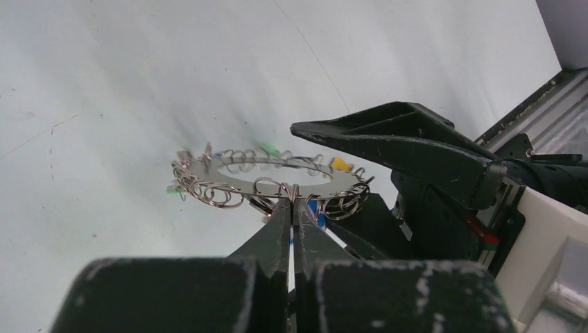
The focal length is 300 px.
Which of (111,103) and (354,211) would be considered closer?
(354,211)

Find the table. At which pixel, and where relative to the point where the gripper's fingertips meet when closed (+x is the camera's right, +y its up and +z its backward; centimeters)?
[104, 83], offset (-20.4, 10.8, -16.8)

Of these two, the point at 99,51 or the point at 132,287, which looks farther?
the point at 99,51

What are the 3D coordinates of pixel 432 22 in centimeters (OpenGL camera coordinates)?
(20.8, 22.1, -45.3)

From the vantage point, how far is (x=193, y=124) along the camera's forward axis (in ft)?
1.138

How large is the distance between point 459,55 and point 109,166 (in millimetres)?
518

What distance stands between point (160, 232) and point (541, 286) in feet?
1.102

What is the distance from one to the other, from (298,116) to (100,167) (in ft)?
0.768

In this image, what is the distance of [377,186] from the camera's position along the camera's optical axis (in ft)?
1.409

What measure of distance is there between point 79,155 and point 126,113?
6.4 centimetres

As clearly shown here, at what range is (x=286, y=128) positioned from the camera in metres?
0.383

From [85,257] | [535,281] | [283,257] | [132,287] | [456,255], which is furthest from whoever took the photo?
[85,257]

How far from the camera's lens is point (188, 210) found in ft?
1.138

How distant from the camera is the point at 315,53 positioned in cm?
39.3

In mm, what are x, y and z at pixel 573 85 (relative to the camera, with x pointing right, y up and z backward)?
(513, 150, -547)

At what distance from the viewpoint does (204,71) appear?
35.0 centimetres

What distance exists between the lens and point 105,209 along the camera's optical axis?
32.0 cm

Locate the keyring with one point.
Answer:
[240, 180]

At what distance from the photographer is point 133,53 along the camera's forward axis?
32.6 centimetres
